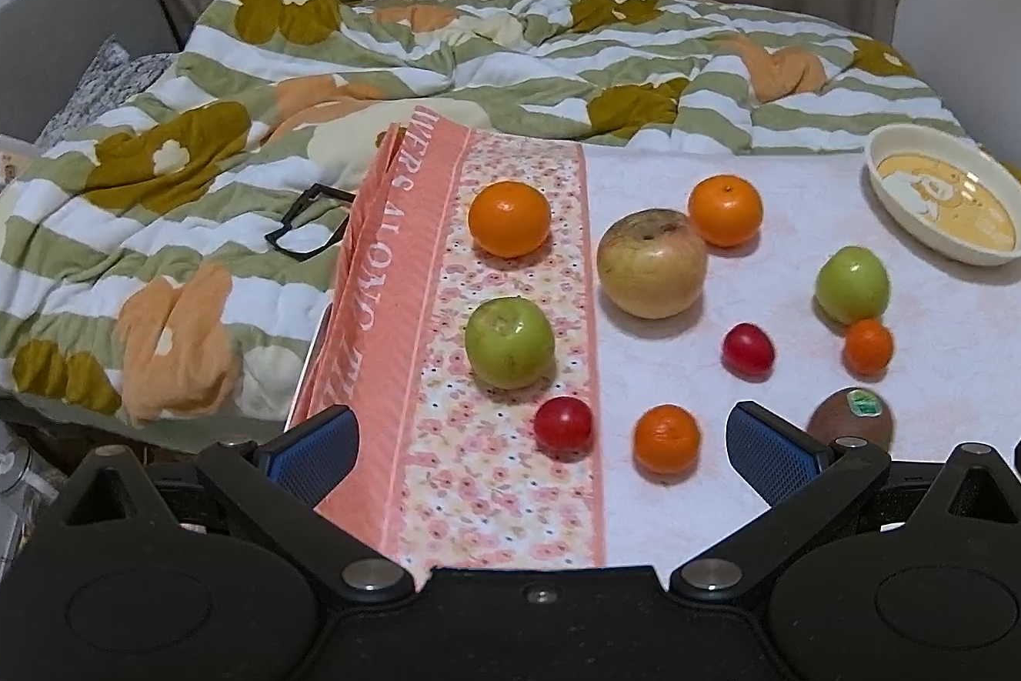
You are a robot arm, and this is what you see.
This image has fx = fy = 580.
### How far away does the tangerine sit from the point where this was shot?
286mm.

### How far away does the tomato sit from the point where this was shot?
304mm.

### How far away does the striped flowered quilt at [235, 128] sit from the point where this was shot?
885mm.

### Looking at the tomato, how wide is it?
32mm.

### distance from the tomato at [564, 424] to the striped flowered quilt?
872mm.

